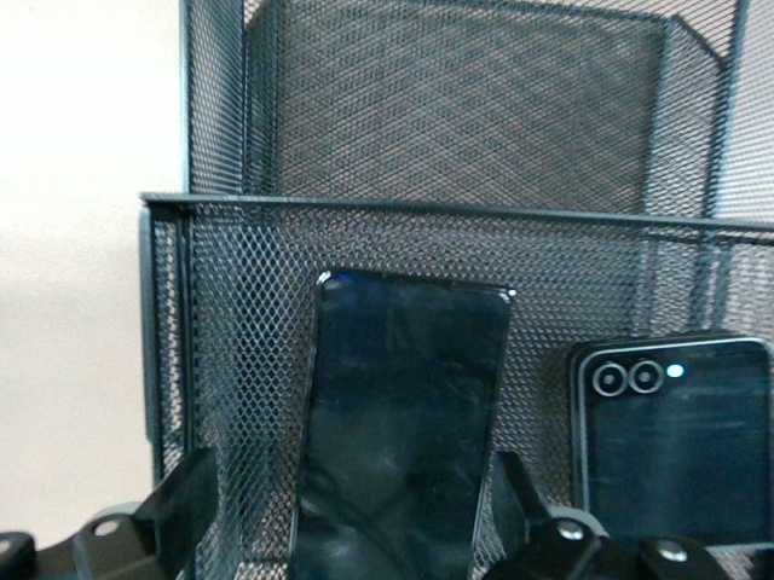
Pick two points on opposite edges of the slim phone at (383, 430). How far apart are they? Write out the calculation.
True span ≈ 7.0 cm
Edge pixels: (305, 422), (490, 441)
Apparent span = √((490 - 305)² + (441 - 422)²) = 186 px
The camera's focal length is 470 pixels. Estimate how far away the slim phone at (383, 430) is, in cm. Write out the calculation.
Depth = focal length · true span / apparent span = 470 · 7.0 / 186 = 17.7 cm
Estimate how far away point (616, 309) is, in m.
0.19
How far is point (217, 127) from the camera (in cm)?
19.6
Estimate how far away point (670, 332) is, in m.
0.21
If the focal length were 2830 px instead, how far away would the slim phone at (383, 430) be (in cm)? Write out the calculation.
Depth = focal length · true span / apparent span = 2830 · 7.0 / 186 = 106.5 cm
